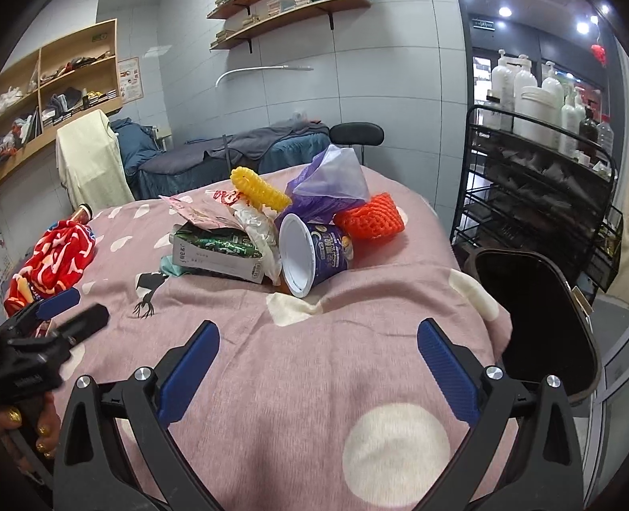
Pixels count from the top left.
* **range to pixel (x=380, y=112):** 1138 mm.
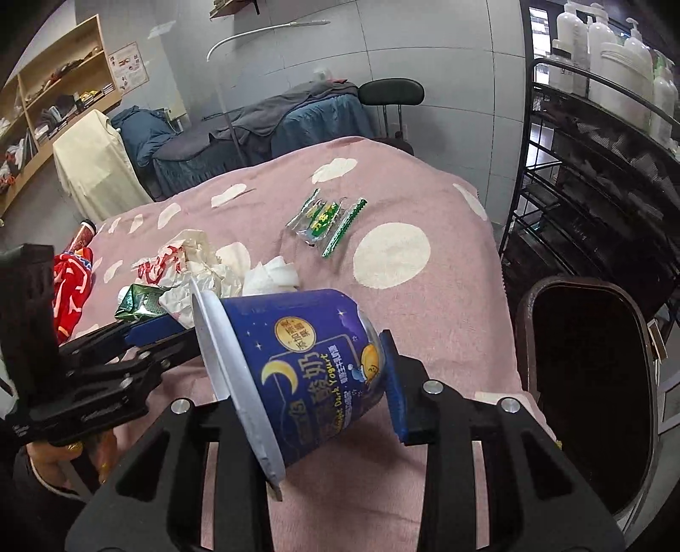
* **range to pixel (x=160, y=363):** 115 mm.
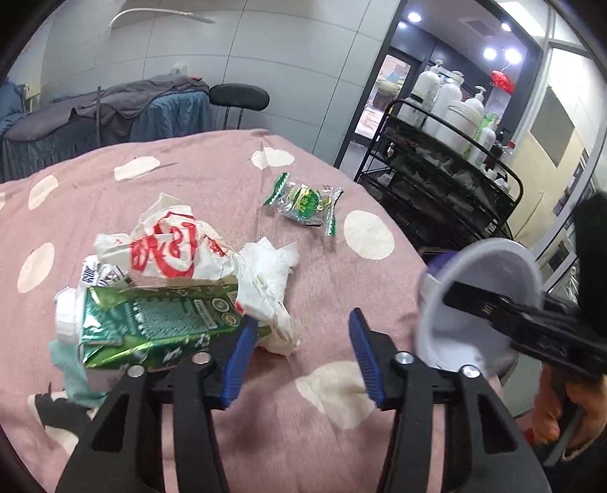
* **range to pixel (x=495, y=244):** 88 mm.
